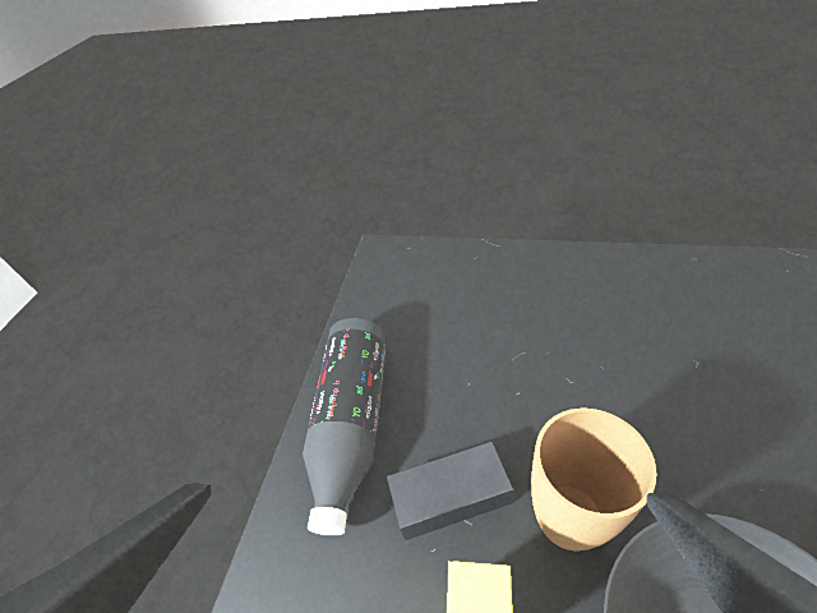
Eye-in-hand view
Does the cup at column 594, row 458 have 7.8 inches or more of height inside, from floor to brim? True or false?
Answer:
False
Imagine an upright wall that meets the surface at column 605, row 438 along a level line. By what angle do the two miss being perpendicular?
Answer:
Around 89°
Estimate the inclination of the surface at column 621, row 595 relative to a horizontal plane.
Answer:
Around 55°
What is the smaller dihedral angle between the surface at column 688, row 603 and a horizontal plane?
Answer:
Around 0°
